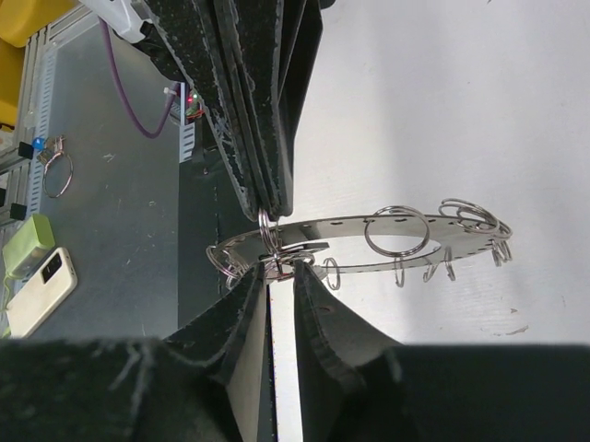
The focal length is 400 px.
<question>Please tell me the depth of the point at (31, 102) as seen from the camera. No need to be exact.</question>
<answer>Approximately 80 centimetres.</answer>
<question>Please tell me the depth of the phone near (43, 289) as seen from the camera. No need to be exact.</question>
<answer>Approximately 62 centimetres.</answer>
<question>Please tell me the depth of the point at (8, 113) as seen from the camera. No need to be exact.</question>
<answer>Approximately 208 centimetres.</answer>
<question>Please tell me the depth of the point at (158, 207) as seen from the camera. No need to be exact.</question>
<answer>Approximately 56 centimetres.</answer>
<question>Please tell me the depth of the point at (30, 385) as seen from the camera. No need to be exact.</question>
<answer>Approximately 3 centimetres.</answer>
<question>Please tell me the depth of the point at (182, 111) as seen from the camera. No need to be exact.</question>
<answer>Approximately 57 centimetres.</answer>
